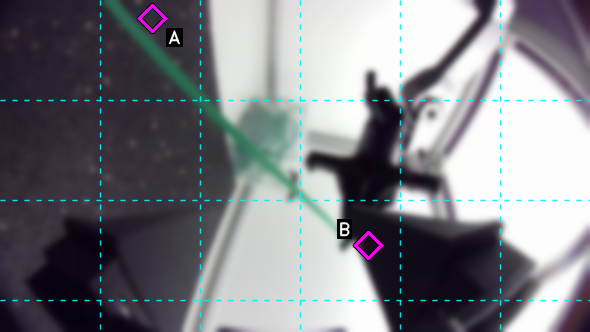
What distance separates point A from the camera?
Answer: 15.3 cm
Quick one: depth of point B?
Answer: 9.1 cm
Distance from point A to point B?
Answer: 27.1 cm
